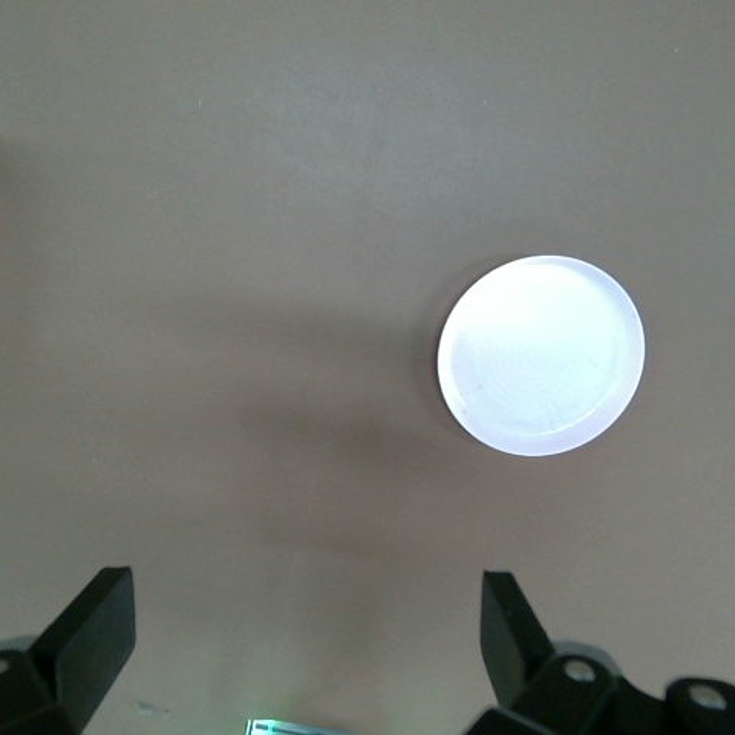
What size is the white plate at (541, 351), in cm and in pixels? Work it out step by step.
True span ≈ 18.7 cm
Edges: (438, 356), (643, 356)
Span in the image = 643 − 438 = 205 px
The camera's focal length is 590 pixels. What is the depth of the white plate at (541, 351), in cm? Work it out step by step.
Depth = focal length × true span / span in the image = 590 × 18.7 / 205 = 53.8 cm
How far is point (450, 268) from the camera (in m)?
0.53
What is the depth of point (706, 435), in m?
0.56
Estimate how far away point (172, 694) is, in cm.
64.9
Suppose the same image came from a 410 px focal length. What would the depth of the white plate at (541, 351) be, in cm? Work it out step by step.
Depth = focal length × true span / span in the image = 410 × 18.7 / 205 = 37.4 cm
